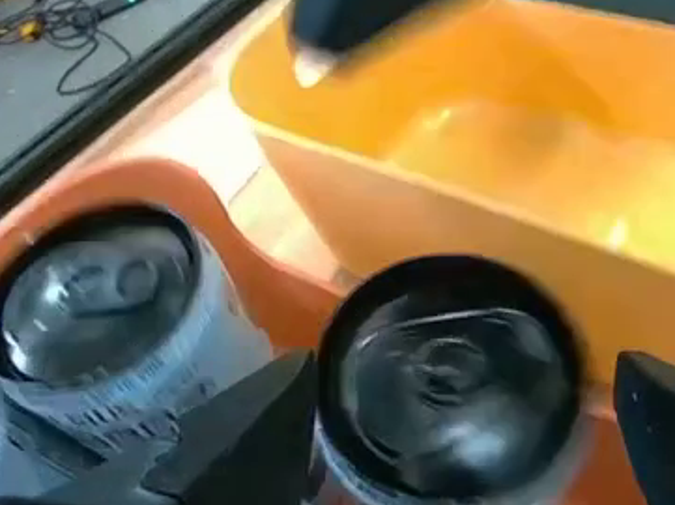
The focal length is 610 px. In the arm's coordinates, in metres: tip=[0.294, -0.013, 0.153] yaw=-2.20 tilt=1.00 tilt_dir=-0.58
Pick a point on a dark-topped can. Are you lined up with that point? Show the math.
Dark-topped can: at (447, 386)
Spot straight below the gripper: (469, 394)
Error right in the picture ≈ -0.004 m
Error up in the picture ≈ 0.002 m
Picture right, in the arm's axes = (cos(yaw), sin(yaw)) = (cos(-2.20), sin(-2.20)) = (-0.589, -0.808)
Picture up, in the arm's axes = (-sin(yaw), cos(yaw)) = (0.808, -0.589)
Move = error right × picture right + error up × picture up = -0.004 × (-0.589, -0.808) + 0.002 × (0.808, -0.589) = (0.004, 0.002) m
Goal = tip + move = (0.294, -0.013) + (0.004, 0.002) = (0.298, -0.011) m
Length of the move = √(0.004² + 0.002²) = 0.004 m
Lined up (within 0.02 m)? 0.004 < 0.02, so yes
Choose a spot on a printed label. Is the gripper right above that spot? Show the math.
Printed label: at (187, 376)
Spot straight below the gripper: (469, 394)
Error right in the picture ≈ -0.065 m
Error up in the picture ≈ 0.015 m
Picture right, in the arm's axes = (cos(yaw), sin(yaw)) = (cos(-2.20), sin(-2.20)) = (-0.589, -0.808)
Picture up, in the arm's axes = (-sin(yaw), cos(yaw)) = (0.808, -0.589)
Move = error right × picture right + error up × picture up = -0.065 × (-0.589, -0.808) + 0.015 × (0.808, -0.589) = (0.050, 0.044) m
Goal = tip + move = (0.294, -0.013) + (0.050, 0.044) = (0.344, 0.031) m
Length of the move = √(0.050² + 0.044²) = 0.067 m
Lined up (within 0.02 m)? 0.067 ≥ 0.02, so no
